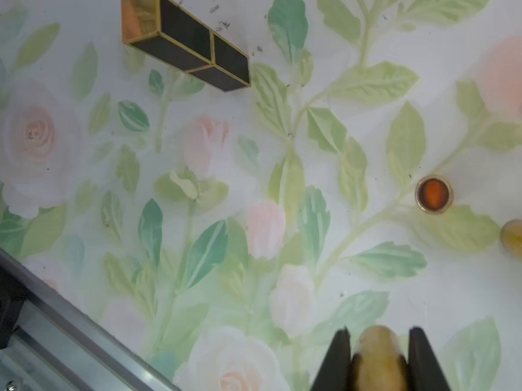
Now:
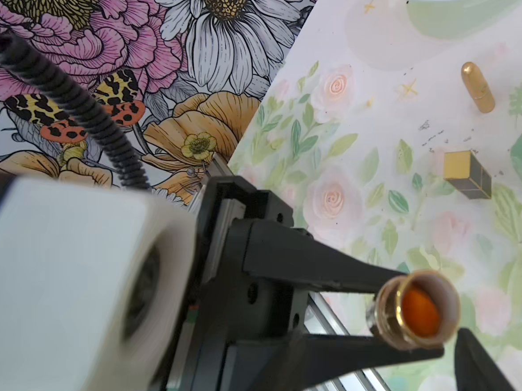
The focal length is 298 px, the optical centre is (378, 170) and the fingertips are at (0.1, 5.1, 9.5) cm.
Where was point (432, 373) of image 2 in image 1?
[204, 330]
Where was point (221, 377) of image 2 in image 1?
out of view
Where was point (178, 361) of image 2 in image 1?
out of view
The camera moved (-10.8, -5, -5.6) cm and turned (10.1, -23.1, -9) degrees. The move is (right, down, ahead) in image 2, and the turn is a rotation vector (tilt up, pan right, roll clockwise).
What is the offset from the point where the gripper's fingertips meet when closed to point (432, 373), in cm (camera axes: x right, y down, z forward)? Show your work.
In image 1: (204, 330)
Lens distortion: small
Without the rotation = (204, 330) rotated by (-10.1, 23.1, 9) degrees = (307, 353)
Shift in x = 307 - 432 = -125 px
Pixels from centre = 307 - 378 = -71 px
Depth = (focal length × move right - pixels from centre × move ahead) / shift = (298 × (-10.8) - (-71) × (-5.6)) / (-125) = (-3218.4 - 397.6) / (-125) = -3616 / (-125) = 28.9 cm
Right of the camera ≈ 5.3 cm
Down from the camera ≈ 18.3 cm
From the fingertips = (right, down, depth) - fingertips = (5.3, 18.3, 28.9) - (0.1, 5.1, 9.5) = (5.2, 13.2, 19.4) cm
Between the fingers? no
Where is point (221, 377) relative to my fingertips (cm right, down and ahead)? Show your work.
In image 1: out of view, so can't triangulate
Depth ≈ 10.3 cm
Right of the camera ≈ -5.4 cm
Down from the camera ≈ 6.6 cm
From the fingertips = (right, down, depth) - fingertips = (-5.4, 6.6, 10.3) - (0.1, 5.1, 9.5) = (-5.5, 1.5, 0.8) cm
Between the fingers? no
